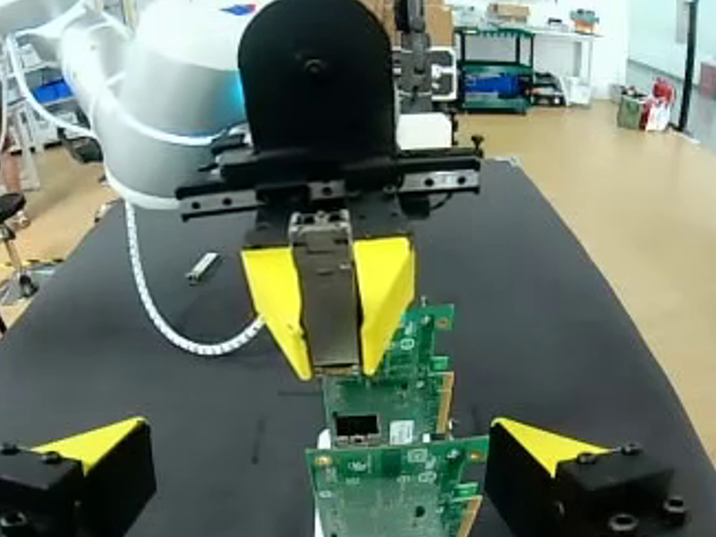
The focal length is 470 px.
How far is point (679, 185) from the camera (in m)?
2.298
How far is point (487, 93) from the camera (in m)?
3.636
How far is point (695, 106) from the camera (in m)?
3.062
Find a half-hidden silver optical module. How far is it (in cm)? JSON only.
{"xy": [327, 269], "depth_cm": 12.3}
